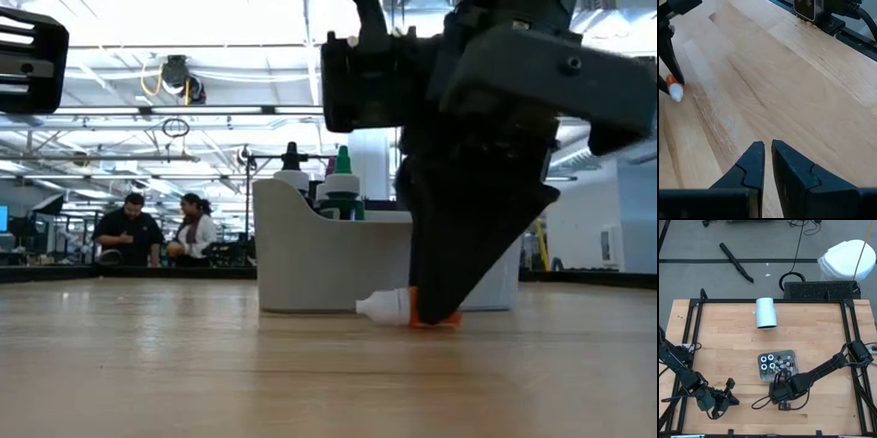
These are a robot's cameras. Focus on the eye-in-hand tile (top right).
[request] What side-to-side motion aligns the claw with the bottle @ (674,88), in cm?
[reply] 10.8 centimetres to the left
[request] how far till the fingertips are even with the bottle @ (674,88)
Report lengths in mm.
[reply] approximately 157 millimetres
